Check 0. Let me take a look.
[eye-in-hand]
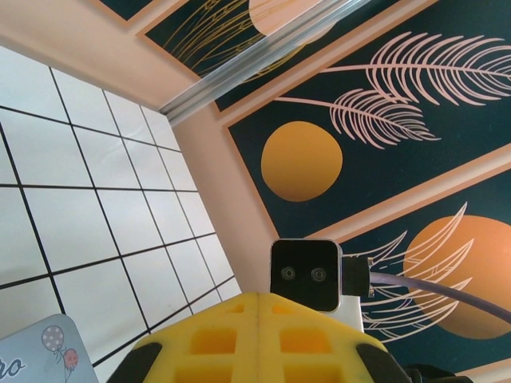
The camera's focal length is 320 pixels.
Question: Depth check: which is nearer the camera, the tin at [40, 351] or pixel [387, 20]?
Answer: the tin at [40, 351]

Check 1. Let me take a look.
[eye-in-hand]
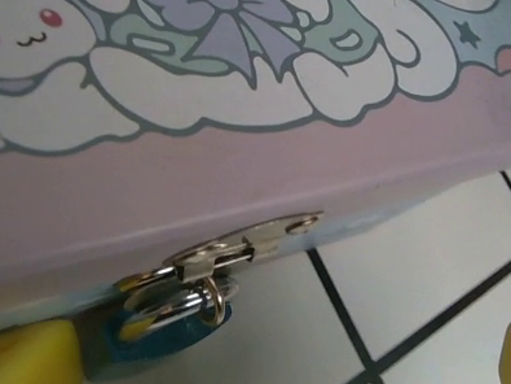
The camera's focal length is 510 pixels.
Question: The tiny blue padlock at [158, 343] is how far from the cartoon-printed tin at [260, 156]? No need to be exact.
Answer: 7 centimeters

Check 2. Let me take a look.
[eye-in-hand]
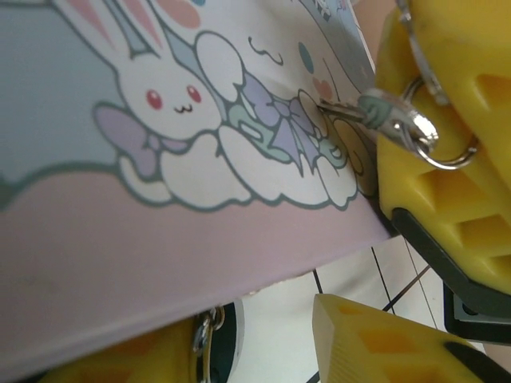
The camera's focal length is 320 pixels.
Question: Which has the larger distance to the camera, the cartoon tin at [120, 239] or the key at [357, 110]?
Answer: the key

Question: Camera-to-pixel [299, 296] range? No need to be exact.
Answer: 17 centimeters

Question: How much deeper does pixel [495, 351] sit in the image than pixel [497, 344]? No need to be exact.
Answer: 38 centimeters

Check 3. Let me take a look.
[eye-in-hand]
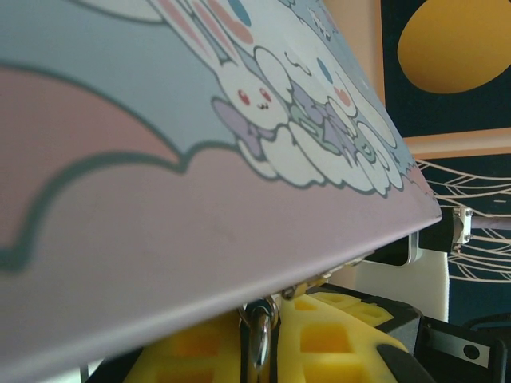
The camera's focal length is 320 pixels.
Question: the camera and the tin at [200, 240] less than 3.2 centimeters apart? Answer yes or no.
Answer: no

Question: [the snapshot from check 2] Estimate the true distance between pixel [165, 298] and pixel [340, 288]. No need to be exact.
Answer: 19 centimeters

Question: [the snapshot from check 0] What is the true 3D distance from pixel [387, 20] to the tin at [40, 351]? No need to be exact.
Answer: 75 centimeters

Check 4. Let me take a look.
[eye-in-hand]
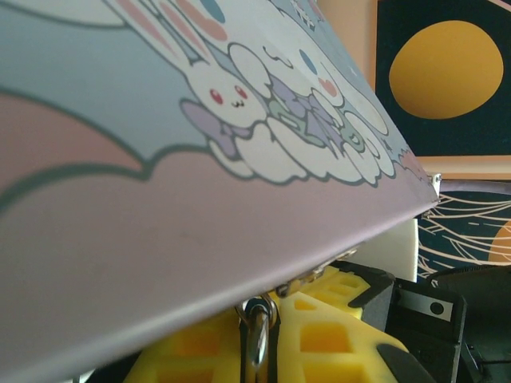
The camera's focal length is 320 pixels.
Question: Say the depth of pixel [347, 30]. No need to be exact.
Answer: 63 centimeters

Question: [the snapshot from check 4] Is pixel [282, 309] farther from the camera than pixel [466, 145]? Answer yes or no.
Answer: no

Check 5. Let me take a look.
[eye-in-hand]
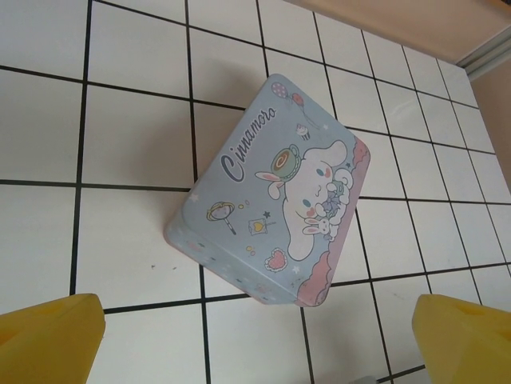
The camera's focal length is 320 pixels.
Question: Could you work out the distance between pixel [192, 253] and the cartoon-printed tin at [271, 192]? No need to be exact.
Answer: 8 centimeters

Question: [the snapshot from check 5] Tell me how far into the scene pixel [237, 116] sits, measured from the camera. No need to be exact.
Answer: 35 centimeters

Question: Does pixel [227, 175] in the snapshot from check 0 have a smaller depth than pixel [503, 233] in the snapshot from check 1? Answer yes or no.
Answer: no

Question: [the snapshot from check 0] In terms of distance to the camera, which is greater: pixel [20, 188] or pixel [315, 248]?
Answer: pixel [20, 188]

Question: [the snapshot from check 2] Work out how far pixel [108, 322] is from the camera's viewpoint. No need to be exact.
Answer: 3 centimeters

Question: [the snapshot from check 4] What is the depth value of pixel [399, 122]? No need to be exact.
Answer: 60 centimeters

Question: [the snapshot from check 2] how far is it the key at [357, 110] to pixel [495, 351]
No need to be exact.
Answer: 61 centimeters

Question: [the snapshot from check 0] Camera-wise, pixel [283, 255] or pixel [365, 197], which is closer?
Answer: pixel [283, 255]

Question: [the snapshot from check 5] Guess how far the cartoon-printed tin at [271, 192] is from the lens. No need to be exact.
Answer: 25 centimeters

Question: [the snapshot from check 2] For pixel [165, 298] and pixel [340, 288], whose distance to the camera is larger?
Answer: pixel [340, 288]

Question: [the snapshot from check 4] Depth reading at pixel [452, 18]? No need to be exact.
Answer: 56 centimeters

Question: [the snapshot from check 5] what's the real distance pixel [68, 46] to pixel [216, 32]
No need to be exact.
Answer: 16 centimeters

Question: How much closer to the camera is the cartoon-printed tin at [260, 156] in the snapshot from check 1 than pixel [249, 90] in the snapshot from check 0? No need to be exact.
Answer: 68 centimeters

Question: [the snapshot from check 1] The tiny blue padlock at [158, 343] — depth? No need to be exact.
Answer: 11 centimeters

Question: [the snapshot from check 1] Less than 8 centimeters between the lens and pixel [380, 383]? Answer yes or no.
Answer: no

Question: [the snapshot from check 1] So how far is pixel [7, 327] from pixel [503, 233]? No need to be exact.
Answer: 16 centimeters

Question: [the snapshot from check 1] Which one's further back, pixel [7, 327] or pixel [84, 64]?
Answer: pixel [7, 327]

